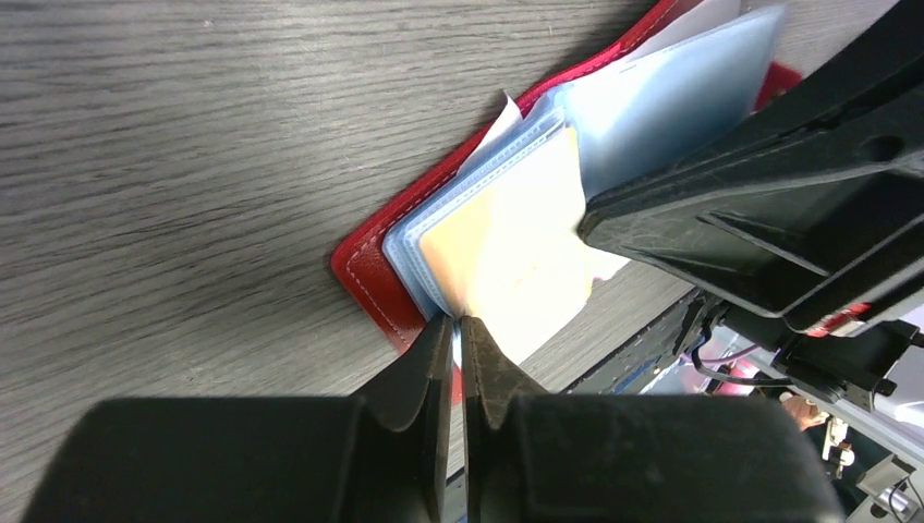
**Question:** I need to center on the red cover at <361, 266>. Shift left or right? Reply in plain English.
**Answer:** The lateral correction needed for the red cover at <361, 266> is to the left.

